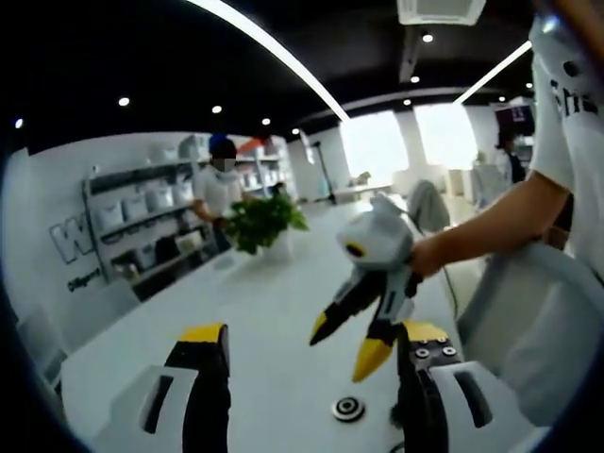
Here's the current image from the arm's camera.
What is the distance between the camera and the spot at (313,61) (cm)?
~246.2 centimetres
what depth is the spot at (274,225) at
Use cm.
~78.9 centimetres
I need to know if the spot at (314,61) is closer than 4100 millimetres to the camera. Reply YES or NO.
YES
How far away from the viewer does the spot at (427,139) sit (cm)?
~400.1 centimetres
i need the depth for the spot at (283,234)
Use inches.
~33.3 inches
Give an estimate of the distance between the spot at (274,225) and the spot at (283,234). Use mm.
~75 millimetres
